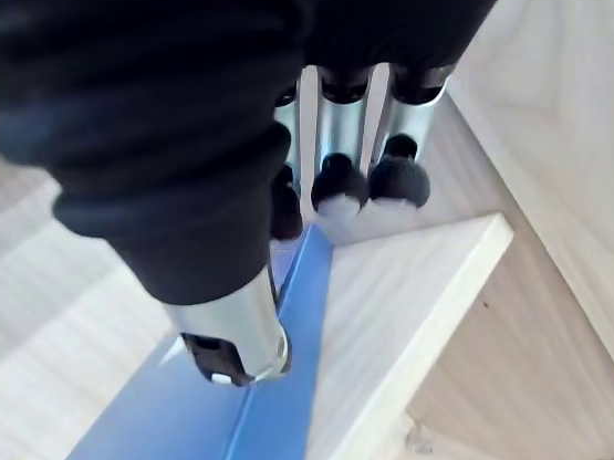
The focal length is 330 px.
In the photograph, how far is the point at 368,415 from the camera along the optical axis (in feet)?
0.51

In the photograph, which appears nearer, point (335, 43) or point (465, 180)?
point (335, 43)

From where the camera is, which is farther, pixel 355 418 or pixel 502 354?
pixel 502 354

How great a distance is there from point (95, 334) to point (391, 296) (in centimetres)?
35.1

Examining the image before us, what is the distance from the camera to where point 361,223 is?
29.5 cm

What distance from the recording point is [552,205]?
0.21 metres

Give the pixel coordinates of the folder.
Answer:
(260, 408)

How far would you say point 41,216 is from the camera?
344mm

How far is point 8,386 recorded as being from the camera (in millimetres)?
322

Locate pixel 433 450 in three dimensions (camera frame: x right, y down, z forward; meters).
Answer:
(0.167, 0.294, 0.442)

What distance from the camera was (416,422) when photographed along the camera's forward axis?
1.526 ft

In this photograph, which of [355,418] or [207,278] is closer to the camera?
[207,278]

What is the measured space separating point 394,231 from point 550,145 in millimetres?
115

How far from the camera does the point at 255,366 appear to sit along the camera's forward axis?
0.09 metres

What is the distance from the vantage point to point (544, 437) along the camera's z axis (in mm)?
322

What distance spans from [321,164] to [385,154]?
0.02 m

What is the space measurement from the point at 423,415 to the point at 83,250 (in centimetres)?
47.5

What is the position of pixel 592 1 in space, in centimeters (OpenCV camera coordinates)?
(12.7, -10.2, 15.6)
